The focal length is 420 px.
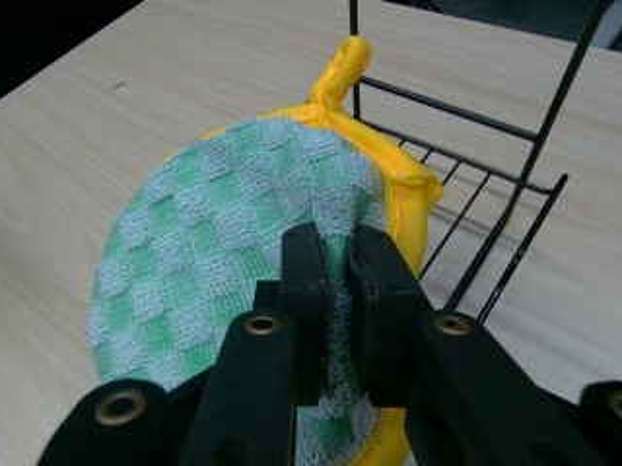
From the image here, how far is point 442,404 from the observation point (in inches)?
2.40

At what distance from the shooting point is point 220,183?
0.14 meters

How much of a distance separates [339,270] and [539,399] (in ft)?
0.17

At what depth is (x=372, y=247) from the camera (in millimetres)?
94

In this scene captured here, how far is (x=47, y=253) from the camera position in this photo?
29.2cm

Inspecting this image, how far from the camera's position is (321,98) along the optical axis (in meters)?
0.15

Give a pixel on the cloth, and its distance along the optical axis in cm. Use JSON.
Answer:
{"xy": [214, 241], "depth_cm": 12.5}

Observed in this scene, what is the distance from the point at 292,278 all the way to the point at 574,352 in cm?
19.0

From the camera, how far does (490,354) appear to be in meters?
0.06

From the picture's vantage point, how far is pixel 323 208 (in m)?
0.11

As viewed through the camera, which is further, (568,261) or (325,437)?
(568,261)

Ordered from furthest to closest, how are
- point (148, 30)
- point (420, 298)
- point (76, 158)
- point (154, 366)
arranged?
point (148, 30) → point (76, 158) → point (154, 366) → point (420, 298)

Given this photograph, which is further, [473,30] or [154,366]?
[473,30]

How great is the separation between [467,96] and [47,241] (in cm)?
32.8

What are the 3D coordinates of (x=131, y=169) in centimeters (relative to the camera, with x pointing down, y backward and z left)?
(-5.0, -32.8, 14.2)

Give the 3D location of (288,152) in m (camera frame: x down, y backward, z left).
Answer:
(-0.024, -0.127, 0.007)

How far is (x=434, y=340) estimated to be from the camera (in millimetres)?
67

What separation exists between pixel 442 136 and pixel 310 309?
0.26 metres
